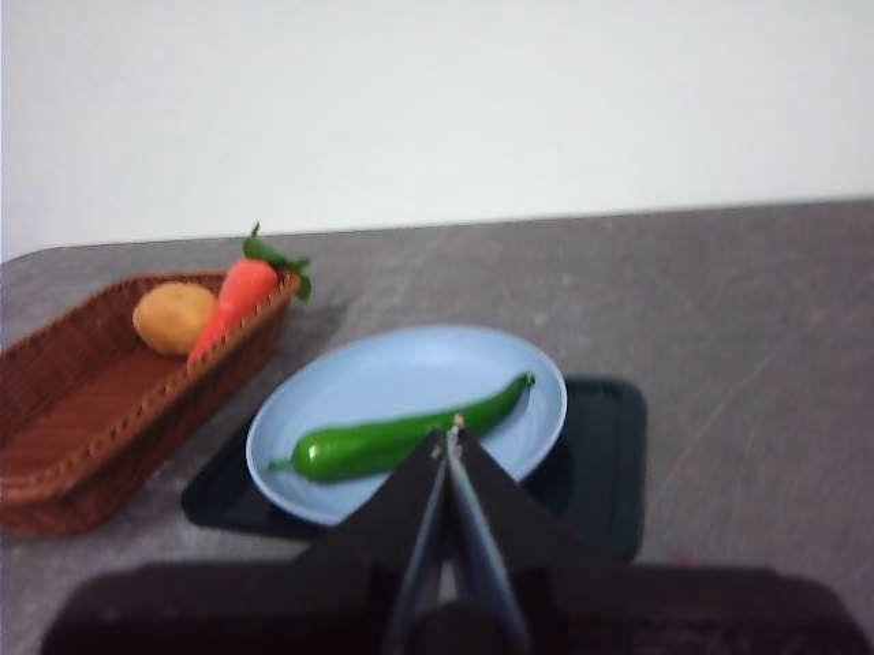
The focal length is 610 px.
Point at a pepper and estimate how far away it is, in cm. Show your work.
Position in the image: (337, 450)
Edge pixels: (288, 467), (515, 404)
Size in the image = √((515 - 288)² + (467 - 404)²) = 236 px
Actual size ≈ 14.4 cm
Distance from the camera = focal length × actual size / size in the image = 610 × 14.4 / 236 = 37.2 cm
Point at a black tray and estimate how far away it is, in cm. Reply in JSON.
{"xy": [590, 478], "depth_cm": 34.7}
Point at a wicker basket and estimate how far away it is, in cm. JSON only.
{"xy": [96, 408], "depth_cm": 47.8}
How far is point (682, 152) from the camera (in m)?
0.69
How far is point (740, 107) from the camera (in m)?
0.66
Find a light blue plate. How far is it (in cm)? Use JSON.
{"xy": [434, 367], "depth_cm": 45.9}
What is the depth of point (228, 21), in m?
0.74
